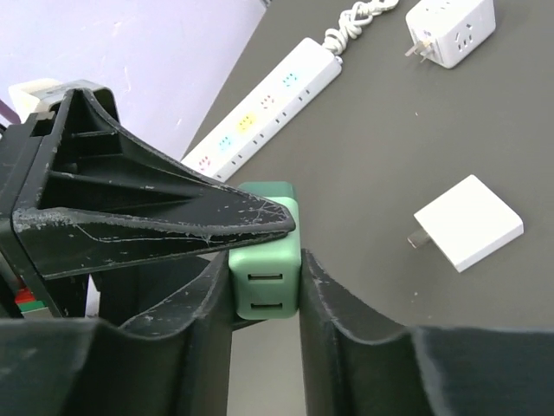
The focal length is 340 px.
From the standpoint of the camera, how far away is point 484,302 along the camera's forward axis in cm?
25.5

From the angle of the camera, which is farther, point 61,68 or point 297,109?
point 61,68

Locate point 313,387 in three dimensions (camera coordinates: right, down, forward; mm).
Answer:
(9, 43, 83)

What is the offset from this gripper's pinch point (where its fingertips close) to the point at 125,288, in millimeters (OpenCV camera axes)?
(-64, 14, 2)

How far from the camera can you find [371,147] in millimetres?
373

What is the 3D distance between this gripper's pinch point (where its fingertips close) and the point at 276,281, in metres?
0.028

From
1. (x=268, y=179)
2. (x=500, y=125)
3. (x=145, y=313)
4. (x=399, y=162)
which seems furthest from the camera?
(x=268, y=179)

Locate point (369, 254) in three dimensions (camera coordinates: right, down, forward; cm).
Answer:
(8.8, 4.1, 32.3)

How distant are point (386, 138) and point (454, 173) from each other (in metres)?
0.086

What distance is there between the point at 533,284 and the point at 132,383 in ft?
0.944

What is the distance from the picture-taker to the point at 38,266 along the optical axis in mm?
95

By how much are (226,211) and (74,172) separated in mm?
60

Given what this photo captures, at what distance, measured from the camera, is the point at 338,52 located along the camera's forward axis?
0.457 m

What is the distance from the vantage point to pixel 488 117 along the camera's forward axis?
311 mm

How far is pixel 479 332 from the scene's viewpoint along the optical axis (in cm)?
3.4

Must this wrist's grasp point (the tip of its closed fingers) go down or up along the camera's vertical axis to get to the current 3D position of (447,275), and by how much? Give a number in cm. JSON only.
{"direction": "down", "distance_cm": 3.3}

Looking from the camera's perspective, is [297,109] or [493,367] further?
[297,109]

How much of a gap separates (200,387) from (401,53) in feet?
1.442

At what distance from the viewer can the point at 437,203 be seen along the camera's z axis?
0.901 ft

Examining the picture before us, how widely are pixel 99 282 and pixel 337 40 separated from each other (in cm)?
43.1

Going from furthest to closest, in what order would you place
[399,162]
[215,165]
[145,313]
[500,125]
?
[215,165]
[399,162]
[500,125]
[145,313]

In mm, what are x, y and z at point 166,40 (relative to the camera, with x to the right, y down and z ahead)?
(-194, -300, 591)

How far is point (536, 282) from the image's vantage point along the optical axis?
9.50 inches

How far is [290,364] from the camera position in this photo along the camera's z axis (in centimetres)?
32.3

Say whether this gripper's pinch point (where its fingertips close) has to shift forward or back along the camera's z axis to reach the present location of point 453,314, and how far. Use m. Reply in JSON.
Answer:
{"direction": "forward", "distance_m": 0.114}

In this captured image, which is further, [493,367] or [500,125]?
[500,125]

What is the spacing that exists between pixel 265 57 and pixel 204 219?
532 mm
